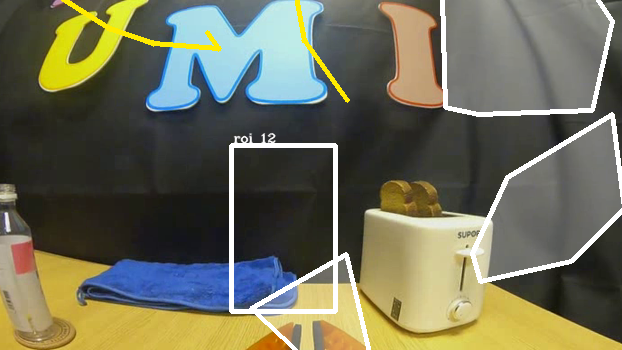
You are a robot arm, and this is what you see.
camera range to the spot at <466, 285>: 283 mm
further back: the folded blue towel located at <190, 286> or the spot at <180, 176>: The spot at <180, 176>
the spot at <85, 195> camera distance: 474 mm
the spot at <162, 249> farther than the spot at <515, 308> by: 167 mm
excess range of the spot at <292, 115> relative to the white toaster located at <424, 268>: 224 mm
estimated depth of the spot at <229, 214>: 498 mm
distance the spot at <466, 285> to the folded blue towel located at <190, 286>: 392 mm
